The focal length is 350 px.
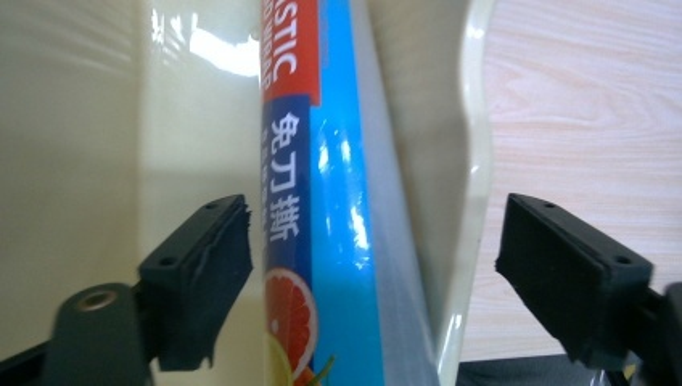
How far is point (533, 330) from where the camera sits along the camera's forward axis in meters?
0.34

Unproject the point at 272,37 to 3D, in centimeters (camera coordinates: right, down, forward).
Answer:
(-3.0, -6.9, 15.4)

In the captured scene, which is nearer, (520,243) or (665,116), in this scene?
(520,243)

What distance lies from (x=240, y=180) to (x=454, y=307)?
0.17 meters

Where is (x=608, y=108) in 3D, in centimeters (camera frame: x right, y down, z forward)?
(23.5, -7.5, 30.4)

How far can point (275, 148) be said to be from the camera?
131 mm

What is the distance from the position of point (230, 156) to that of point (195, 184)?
0.03 m

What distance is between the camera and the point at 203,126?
23.3 centimetres

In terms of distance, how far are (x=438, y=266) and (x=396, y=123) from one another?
0.216ft

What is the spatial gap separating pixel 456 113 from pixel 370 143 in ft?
0.11

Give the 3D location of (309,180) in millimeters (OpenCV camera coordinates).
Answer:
(-11, -4, 122)

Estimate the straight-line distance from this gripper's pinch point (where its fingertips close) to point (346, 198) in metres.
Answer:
0.01

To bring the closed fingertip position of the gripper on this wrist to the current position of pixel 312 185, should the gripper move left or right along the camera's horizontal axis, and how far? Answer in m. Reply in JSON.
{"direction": "left", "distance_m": 0.019}

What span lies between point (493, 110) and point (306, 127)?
206 mm

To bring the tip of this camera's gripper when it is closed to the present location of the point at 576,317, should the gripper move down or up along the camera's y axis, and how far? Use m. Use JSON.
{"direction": "down", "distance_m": 0.019}

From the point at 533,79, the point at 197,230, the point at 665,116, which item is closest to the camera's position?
the point at 197,230

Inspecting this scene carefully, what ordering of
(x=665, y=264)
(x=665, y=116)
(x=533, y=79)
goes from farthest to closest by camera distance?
(x=665, y=264), (x=665, y=116), (x=533, y=79)

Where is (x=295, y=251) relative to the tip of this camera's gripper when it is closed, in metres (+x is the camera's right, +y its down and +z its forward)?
(-0.025, 0.012, 0.003)

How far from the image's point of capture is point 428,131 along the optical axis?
13.3cm

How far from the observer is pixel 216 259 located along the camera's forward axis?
7.9cm

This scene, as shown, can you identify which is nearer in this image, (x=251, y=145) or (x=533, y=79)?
(x=251, y=145)

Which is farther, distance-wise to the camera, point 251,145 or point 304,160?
point 251,145

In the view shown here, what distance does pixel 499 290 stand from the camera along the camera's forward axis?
32.2 centimetres

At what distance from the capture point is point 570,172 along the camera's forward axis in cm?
31.0

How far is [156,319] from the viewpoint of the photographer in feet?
0.22

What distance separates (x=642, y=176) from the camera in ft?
1.08

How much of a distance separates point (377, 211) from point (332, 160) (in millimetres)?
24
